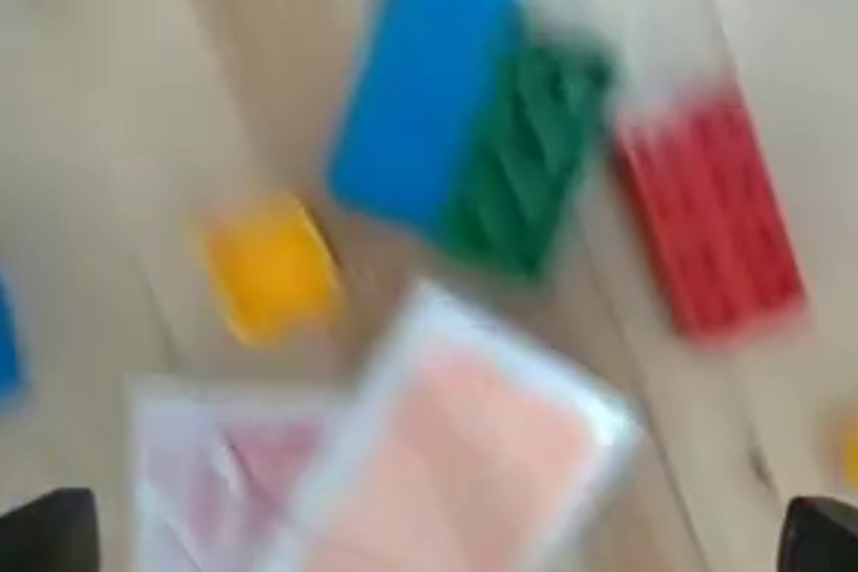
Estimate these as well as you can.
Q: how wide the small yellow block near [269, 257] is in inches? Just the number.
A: 1.3
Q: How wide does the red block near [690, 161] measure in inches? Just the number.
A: 1.3
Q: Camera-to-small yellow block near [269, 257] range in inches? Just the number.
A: 10.5
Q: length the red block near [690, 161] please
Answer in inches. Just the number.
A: 2.2
